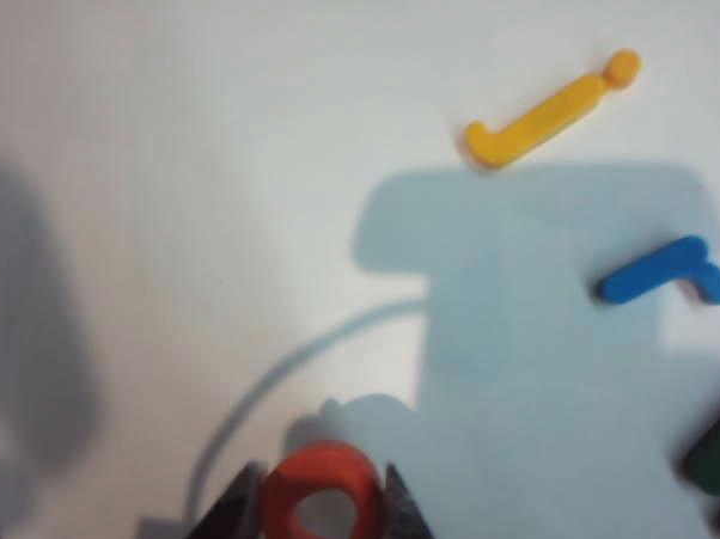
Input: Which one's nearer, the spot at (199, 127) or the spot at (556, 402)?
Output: the spot at (556, 402)
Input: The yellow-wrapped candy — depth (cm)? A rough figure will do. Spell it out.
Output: not in frame
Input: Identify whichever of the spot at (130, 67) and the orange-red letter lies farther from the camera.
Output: the spot at (130, 67)
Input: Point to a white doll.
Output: white doll not visible
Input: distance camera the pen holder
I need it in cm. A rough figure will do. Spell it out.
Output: not in frame
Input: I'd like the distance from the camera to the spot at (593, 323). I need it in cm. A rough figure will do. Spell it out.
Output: twelve centimetres
